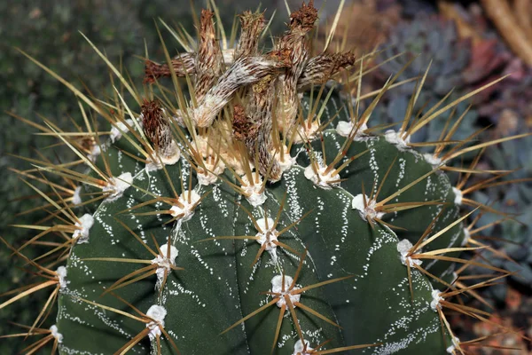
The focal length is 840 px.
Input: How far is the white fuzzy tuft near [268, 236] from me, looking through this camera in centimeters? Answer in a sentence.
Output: The z-distance from the camera to the white fuzzy tuft near [268, 236] is 28.2 cm.
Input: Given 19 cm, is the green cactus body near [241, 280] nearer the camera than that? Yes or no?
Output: No.
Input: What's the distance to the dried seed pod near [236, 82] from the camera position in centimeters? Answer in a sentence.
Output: The dried seed pod near [236, 82] lies at roughly 28.3 cm from the camera.
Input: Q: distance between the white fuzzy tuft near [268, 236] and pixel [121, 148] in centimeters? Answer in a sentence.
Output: The 3D distance between the white fuzzy tuft near [268, 236] and pixel [121, 148] comes to 8.2 cm.
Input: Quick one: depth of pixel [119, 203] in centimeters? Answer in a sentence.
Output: The distance from the camera to pixel [119, 203] is 31.2 cm.
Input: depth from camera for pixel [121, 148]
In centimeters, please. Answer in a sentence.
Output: The camera sees pixel [121, 148] at a depth of 33.1 cm.
